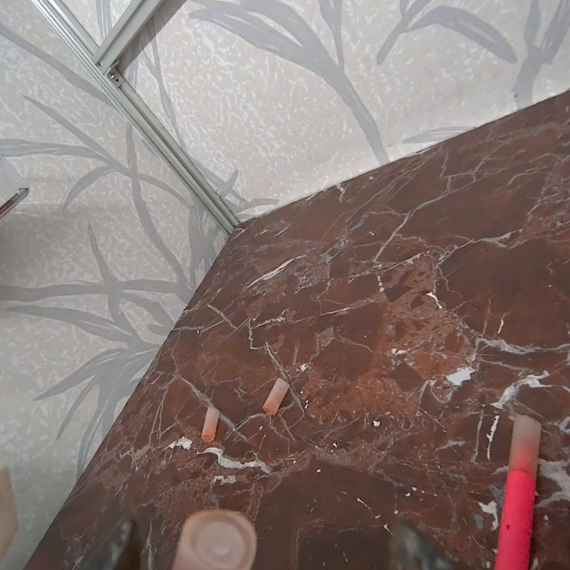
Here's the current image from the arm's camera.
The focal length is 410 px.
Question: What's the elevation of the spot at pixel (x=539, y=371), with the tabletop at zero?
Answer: Around 0.000 meters.

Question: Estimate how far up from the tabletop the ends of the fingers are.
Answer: Around 0.216 meters.

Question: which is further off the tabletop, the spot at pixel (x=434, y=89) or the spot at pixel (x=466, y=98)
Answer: The spot at pixel (x=434, y=89).

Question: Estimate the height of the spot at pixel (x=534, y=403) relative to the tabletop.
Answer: Around 0.000 meters.

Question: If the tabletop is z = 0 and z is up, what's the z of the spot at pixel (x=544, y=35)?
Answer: Around 0.052 meters.

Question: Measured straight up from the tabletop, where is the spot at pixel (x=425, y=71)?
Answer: Around 0.081 meters.

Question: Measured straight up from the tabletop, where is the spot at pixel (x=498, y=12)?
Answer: Around 0.100 meters.

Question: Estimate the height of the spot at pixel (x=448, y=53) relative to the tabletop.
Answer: Around 0.086 meters.

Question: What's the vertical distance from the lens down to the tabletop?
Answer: Around 0.292 meters.

